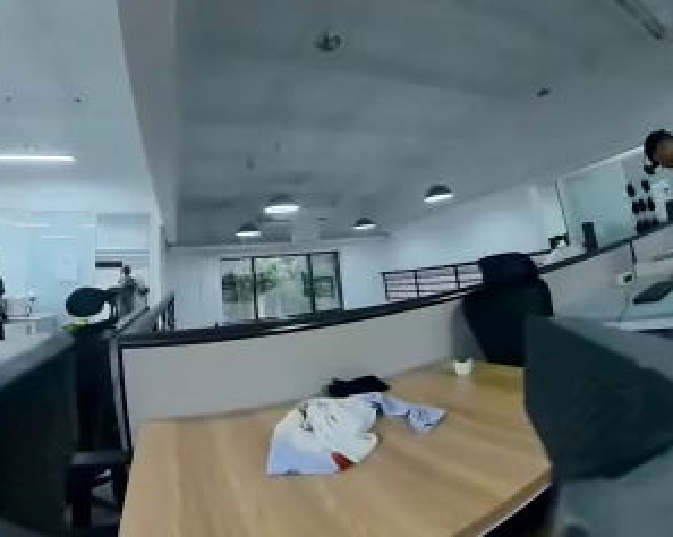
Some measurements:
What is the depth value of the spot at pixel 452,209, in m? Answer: 7.008 m
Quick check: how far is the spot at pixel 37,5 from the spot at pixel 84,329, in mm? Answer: 3126 mm
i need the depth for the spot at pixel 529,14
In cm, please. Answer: 289.0 cm
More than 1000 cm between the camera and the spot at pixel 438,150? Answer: no
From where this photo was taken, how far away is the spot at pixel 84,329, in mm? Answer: 1239 mm
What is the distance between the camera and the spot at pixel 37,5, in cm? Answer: 181.6 cm
